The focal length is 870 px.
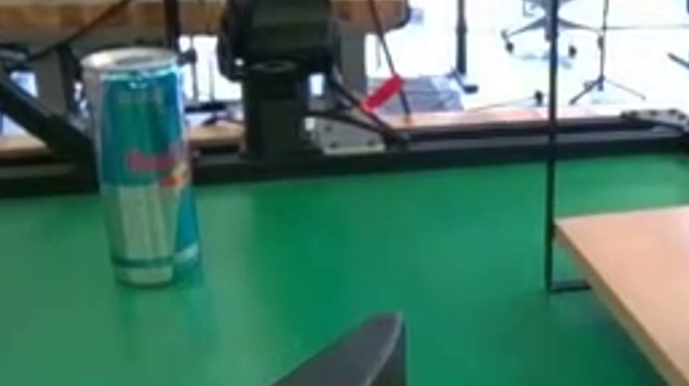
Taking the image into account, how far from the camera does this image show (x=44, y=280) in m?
0.59

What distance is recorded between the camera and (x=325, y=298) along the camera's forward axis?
0.54 metres

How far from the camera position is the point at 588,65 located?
323.0 cm

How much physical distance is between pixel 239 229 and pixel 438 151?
7.57 inches

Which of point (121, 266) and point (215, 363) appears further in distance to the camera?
point (121, 266)

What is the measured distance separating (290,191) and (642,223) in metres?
0.30

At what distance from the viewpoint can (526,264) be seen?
56.0 centimetres

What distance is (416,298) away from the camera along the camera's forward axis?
52.7 centimetres

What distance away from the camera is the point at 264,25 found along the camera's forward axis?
0.68 meters

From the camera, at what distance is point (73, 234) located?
0.66m

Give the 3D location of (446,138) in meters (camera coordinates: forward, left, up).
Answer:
(0.788, -0.093, 0.049)

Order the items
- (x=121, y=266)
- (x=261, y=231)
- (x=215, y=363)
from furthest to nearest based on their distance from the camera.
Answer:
(x=261, y=231) > (x=121, y=266) > (x=215, y=363)

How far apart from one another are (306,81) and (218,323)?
0.887 ft

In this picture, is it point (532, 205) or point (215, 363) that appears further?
point (532, 205)

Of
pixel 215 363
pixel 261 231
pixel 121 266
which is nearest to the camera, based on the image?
pixel 215 363

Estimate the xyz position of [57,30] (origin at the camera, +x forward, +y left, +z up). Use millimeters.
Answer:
(1643, 485, 280)

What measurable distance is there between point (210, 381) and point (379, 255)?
168mm

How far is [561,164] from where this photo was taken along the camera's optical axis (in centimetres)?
73.6

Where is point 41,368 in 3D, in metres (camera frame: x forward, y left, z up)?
(0.484, 0.152, -0.091)

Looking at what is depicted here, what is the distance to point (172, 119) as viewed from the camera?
1.728 ft

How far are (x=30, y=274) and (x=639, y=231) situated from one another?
0.38 meters

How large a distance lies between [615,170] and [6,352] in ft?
1.53
